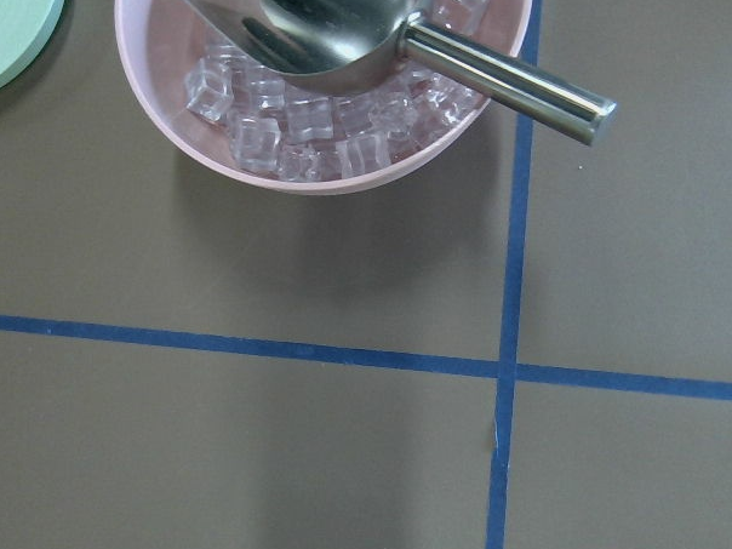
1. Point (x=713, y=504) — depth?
Somewhere near 12.2 inches.
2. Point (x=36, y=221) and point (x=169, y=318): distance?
roughly 4.5 inches
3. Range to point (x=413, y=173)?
Roughly 13.7 inches.
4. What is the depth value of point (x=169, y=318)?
14.0 inches.
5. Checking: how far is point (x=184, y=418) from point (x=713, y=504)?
~12.2 inches
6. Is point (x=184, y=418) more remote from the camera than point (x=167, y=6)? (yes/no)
Yes.
